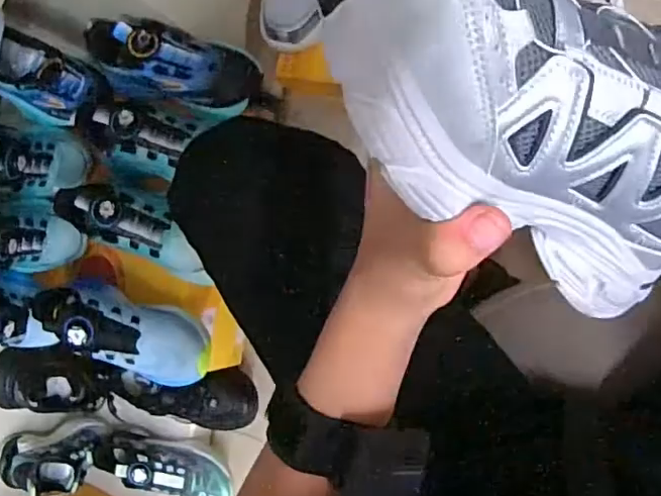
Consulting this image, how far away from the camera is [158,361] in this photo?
727mm

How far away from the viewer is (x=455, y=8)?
0.504 ft

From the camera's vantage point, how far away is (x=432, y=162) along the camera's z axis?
18.6cm

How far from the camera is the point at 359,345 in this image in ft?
0.906

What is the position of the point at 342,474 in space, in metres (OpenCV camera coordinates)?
(0.003, 0.110, 0.291)

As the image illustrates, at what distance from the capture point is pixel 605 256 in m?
0.257

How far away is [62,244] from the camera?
0.779 metres

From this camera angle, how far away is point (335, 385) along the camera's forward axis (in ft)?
0.943

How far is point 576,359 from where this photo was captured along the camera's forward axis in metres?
0.481

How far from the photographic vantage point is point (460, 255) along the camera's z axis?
0.200 meters

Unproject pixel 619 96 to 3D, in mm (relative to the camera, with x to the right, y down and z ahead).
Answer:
(92, -49, 180)

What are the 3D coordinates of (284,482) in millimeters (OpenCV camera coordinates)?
(-26, 118, 300)
